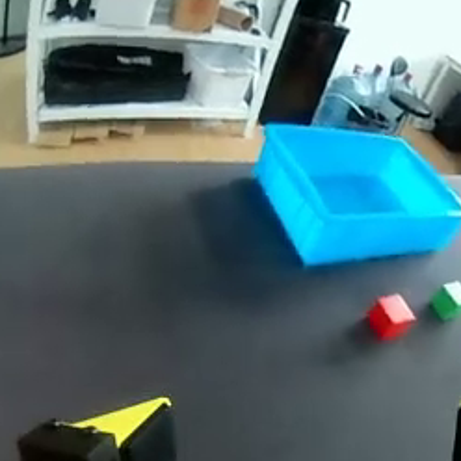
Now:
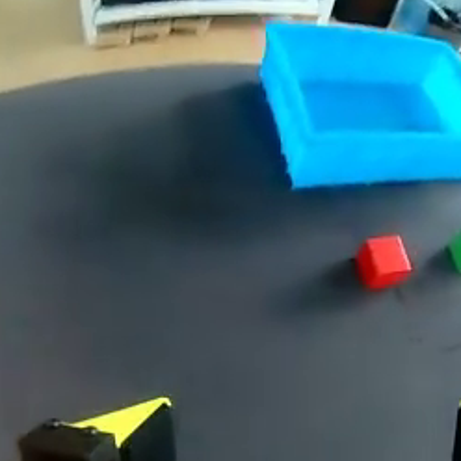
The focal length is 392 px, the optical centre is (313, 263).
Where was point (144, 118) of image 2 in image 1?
[157, 204]
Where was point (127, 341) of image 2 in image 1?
[188, 401]
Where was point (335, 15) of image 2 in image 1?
[261, 119]
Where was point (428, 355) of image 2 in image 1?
[438, 386]
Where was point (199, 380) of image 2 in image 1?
[264, 429]
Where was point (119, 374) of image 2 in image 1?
[187, 433]
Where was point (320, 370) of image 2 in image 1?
[362, 408]
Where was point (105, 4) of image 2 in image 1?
[48, 102]
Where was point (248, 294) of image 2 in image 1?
[288, 353]
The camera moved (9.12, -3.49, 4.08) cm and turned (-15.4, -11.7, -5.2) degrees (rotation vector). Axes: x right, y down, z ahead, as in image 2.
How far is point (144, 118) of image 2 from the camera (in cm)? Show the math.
In image 1: (157, 204)
Lens distortion: too large to triangulate
Estimated depth ≈ 33.7 cm
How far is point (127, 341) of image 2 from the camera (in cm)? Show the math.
In image 1: (188, 401)
Lens distortion: too large to triangulate
Estimated depth ≈ 24.8 cm
